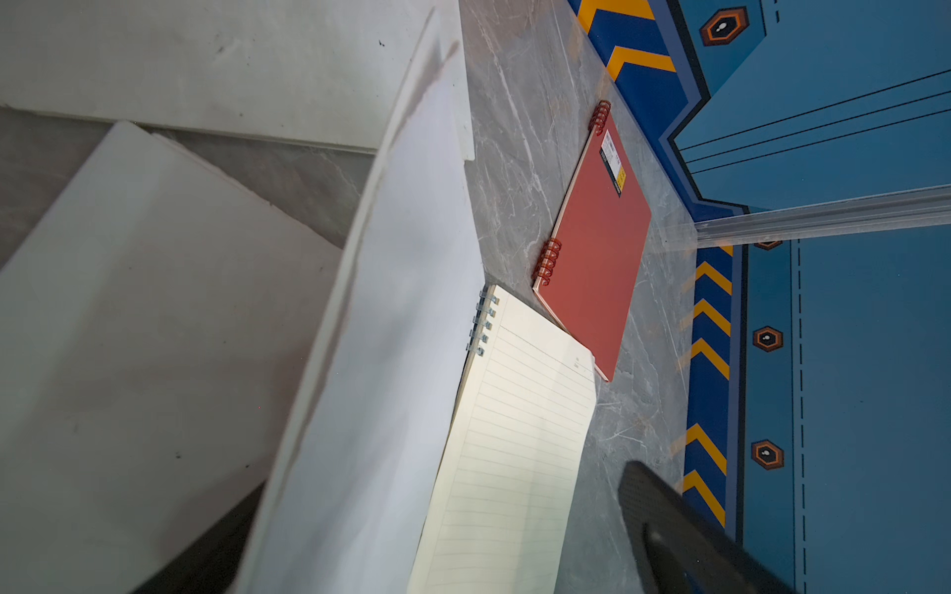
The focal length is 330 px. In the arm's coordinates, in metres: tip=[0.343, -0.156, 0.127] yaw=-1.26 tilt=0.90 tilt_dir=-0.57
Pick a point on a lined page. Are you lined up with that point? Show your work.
Lined page: pixel (500, 504)
Spot straight below the gripper: (320, 404)
Gap right in the picture ≈ 0.141 m
Gap up in the picture ≈ -0.099 m
Picture right, in the arm's axes = (cos(yaw), sin(yaw)) = (cos(-1.26), sin(-1.26)) = (0.306, -0.952)
Picture up, in the arm's axes = (-sin(yaw), cos(yaw)) = (0.952, 0.306)
Move = gap right × picture right + gap up × picture up = 0.141 × (0.306, -0.952) + (-0.099) × (0.952, 0.306) = (-0.051, -0.165) m
Target = tip + move = (0.343, -0.156) + (-0.051, -0.165) = (0.292, -0.321) m
Length of the move = √((-0.051)² + (-0.165)²) = 0.173 m
Lined up (within 0.02 m)? 0.173 ≥ 0.02, so no
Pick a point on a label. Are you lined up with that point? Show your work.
Label: pixel (609, 151)
Spot straight below the gripper: (320, 404)
Gap right in the picture ≈ 0.339 m
Gap up in the picture ≈ 0.228 m
Picture right, in the arm's axes = (cos(yaw), sin(yaw)) = (cos(-1.26), sin(-1.26)) = (0.306, -0.952)
Picture up, in the arm's axes = (-sin(yaw), cos(yaw)) = (0.952, 0.306)
Move = gap right × picture right + gap up × picture up = 0.339 × (0.306, -0.952) + 0.228 × (0.952, 0.306) = (0.321, -0.253) m
Target = tip + move = (0.343, -0.156) + (0.321, -0.253) = (0.664, -0.409) m
Length of the move = √(0.321² + (-0.253)²) = 0.409 m
Lined up (within 0.02 m)? 0.409 ≥ 0.02, so no
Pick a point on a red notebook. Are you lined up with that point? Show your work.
Red notebook: pixel (589, 261)
Spot straight below the gripper: (320, 404)
Gap right in the picture ≈ 0.289 m
Gap up in the picture ≈ 0.097 m
Picture right, in the arm's axes = (cos(yaw), sin(yaw)) = (cos(-1.26), sin(-1.26)) = (0.306, -0.952)
Picture up, in the arm's axes = (-sin(yaw), cos(yaw)) = (0.952, 0.306)
Move = gap right × picture right + gap up × picture up = 0.289 × (0.306, -0.952) + 0.097 × (0.952, 0.306) = (0.181, -0.245) m
Target = tip + move = (0.343, -0.156) + (0.181, -0.245) = (0.524, -0.401) m
Length of the move = √(0.181² + (-0.245)²) = 0.305 m
Lined up (within 0.02 m)? 0.305 ≥ 0.02, so no
